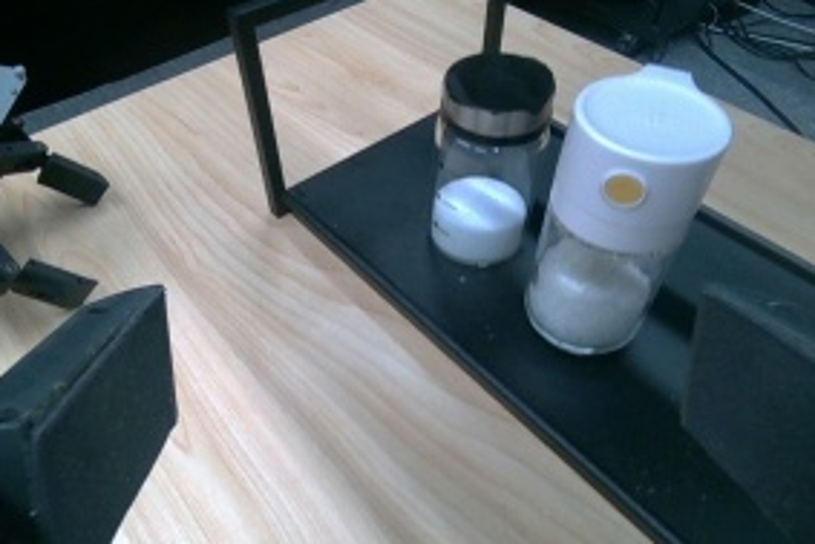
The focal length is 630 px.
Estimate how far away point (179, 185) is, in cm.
44.4
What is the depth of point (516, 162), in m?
0.313
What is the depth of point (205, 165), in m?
0.458
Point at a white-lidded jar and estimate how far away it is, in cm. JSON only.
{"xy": [649, 133], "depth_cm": 23.5}
